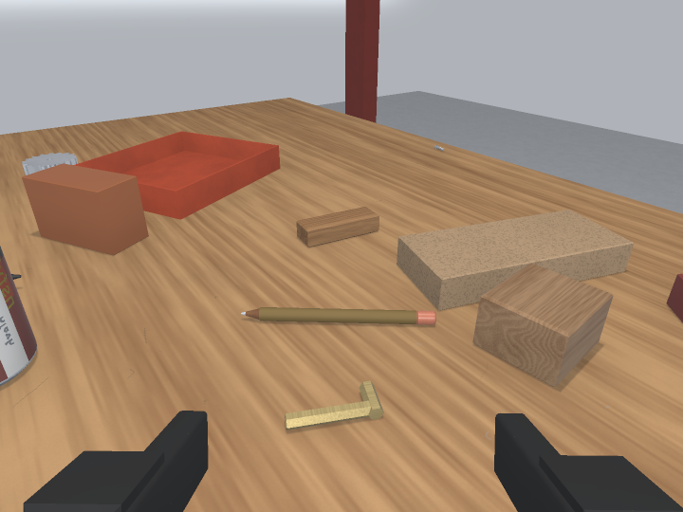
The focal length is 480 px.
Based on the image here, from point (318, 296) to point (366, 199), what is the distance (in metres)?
0.174

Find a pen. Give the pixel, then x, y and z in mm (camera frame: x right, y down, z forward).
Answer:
(342, 316), at (1, 36, 286)

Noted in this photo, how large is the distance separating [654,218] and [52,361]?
46.9cm

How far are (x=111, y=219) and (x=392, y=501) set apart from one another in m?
0.281

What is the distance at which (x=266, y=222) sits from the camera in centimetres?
41.9

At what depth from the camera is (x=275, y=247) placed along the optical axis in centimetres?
37.7

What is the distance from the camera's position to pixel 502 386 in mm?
244

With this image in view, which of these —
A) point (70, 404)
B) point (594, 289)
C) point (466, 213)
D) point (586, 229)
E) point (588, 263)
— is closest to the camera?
point (70, 404)

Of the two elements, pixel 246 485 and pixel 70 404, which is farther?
pixel 70 404

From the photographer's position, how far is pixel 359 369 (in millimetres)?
255

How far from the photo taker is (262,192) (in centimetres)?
48.3

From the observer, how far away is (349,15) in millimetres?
2207

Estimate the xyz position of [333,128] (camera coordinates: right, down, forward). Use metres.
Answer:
(-0.012, -0.187, 0.712)

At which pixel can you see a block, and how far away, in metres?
(541, 321), 0.236 metres

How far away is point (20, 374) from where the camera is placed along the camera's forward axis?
0.252 metres

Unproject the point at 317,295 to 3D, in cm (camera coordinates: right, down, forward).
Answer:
(-1.6, 2.6, 31.7)

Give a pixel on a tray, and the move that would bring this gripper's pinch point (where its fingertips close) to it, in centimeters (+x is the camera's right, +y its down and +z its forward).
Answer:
(188, 166), offset (-17.5, -15.6, 40.1)

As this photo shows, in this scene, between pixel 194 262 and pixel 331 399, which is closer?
pixel 331 399

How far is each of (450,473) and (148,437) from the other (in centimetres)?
13.2

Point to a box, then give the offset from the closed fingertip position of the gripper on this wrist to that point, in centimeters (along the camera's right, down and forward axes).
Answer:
[504, 251], offset (10.5, -5.8, 17.5)

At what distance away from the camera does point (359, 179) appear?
515 mm

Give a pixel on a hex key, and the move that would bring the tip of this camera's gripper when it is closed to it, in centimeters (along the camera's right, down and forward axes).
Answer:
(339, 411), offset (-0.4, 1.6, 7.6)
